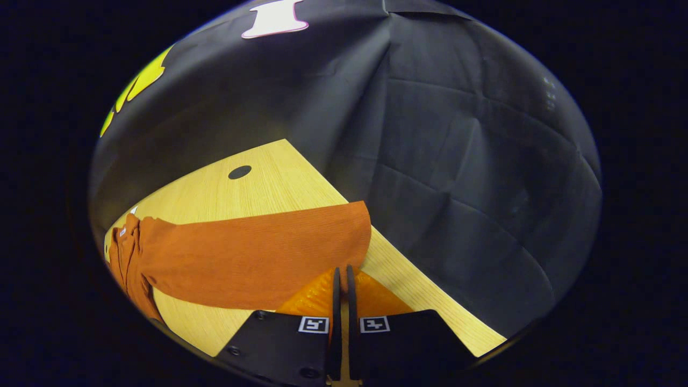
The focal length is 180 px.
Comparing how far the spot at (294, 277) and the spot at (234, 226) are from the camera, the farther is the spot at (234, 226).
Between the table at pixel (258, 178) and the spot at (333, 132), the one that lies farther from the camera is the spot at (333, 132).
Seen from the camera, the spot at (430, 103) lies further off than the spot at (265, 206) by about 0.175 m.
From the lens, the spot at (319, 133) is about 0.494 m away.
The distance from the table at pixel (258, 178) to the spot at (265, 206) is 0.096 m.
